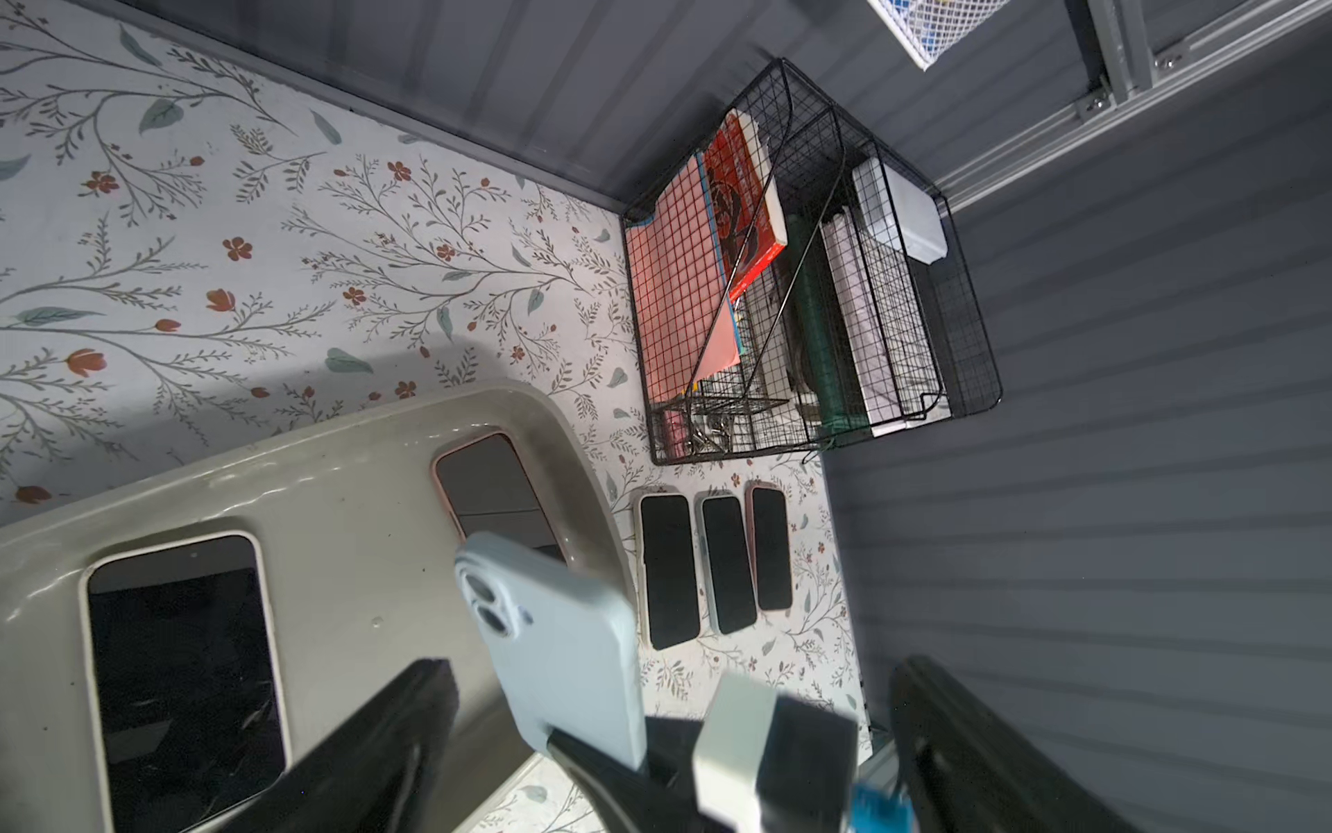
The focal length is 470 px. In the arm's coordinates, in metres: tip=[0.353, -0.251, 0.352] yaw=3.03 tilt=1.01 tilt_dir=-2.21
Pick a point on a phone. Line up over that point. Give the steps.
Phone: pixel (552, 617)
Where the gripper would land: (379, 625)
Error right in the image ≈ 0.009 m
Error up in the image ≈ 0.010 m
Image right, in the arm's axes = (cos(yaw), sin(yaw)) = (cos(3.03), sin(3.03)) = (-0.994, 0.111)
Image up, in the arm's axes = (-sin(yaw), cos(yaw)) = (-0.111, -0.994)
Move = error right × image right + error up × image up = 0.009 × (-0.994, 0.111) + 0.010 × (-0.111, -0.994) = (-0.010, -0.009) m
Goal = tip + move = (0.353, -0.251) + (-0.010, -0.009) = (0.343, -0.260) m
Length of the move = √((-0.010)² + (-0.009)²) = 0.013 m
Already lined up (within 0.02 m)? 0.013 < 0.02, so yes
